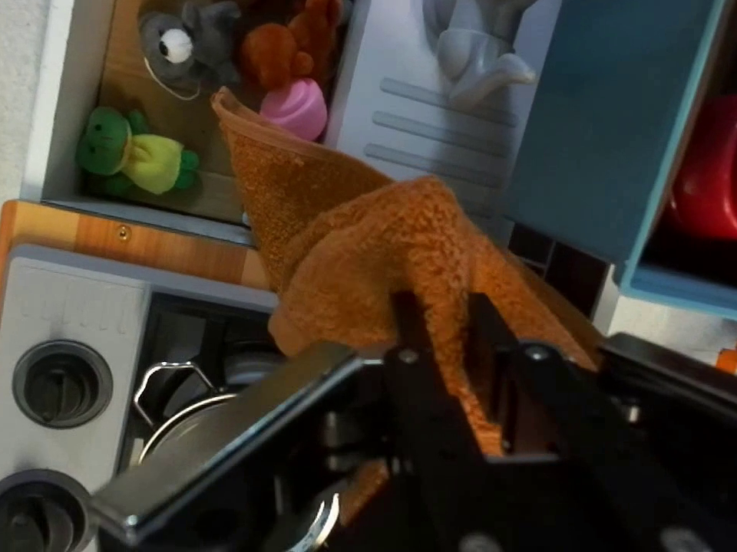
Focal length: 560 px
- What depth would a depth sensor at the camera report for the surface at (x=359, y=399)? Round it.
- 12 cm.
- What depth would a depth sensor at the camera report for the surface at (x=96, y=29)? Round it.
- 32 cm.
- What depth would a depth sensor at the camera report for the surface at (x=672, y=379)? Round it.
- 11 cm.
